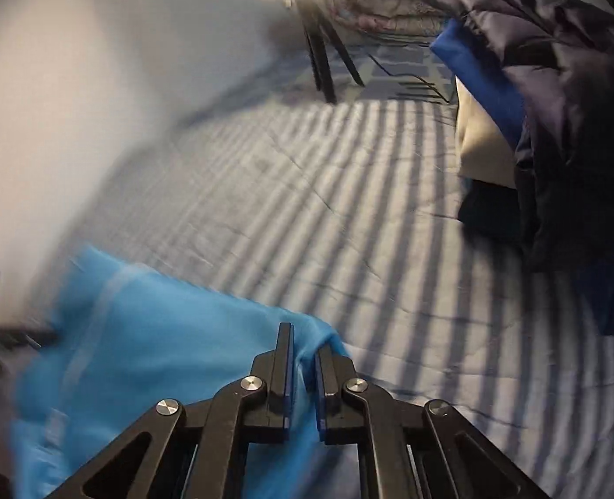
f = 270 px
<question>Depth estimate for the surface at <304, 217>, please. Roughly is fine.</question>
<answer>Estimated at 0.20 m.</answer>
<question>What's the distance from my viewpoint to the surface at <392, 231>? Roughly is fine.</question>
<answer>Around 0.17 m.</answer>
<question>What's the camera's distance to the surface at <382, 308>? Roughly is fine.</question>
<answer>Roughly 0.14 m from the viewpoint.</answer>
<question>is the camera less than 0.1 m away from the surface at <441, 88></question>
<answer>Nope</answer>
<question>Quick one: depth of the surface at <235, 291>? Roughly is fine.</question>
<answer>It's 0.17 m away.</answer>
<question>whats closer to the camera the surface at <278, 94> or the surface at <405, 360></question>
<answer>Closer: the surface at <405, 360></answer>
